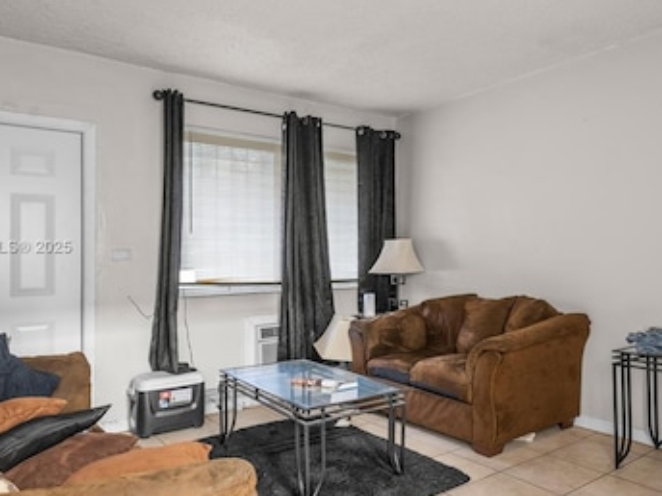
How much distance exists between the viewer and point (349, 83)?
4.58 meters

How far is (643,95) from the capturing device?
3270 millimetres

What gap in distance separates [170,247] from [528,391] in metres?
2.83

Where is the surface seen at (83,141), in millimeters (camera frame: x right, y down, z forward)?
(-1689, -759, 4317)

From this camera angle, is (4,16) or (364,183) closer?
(4,16)

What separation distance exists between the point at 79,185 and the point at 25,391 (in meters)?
1.84

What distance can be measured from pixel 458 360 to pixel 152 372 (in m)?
2.28

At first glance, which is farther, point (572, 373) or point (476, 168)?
point (476, 168)

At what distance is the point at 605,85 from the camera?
3521 millimetres

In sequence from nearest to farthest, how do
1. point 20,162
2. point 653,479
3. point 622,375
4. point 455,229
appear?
point 653,479 → point 622,375 → point 20,162 → point 455,229

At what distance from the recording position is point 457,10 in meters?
3.09

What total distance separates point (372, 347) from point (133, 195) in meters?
2.12

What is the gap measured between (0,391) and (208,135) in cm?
255

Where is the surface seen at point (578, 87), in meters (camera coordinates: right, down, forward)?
(1.81, -1.18, 3.72)

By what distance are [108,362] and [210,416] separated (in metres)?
0.85

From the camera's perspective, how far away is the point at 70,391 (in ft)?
10.4

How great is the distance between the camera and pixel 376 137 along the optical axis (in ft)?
17.8

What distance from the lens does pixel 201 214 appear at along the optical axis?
4.72m

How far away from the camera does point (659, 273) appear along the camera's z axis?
317cm

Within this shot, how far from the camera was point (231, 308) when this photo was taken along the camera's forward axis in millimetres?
4823

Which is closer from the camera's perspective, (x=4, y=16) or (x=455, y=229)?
(x=4, y=16)

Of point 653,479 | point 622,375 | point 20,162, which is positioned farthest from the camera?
point 20,162

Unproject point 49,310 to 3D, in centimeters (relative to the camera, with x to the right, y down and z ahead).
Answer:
(-186, 43, 422)
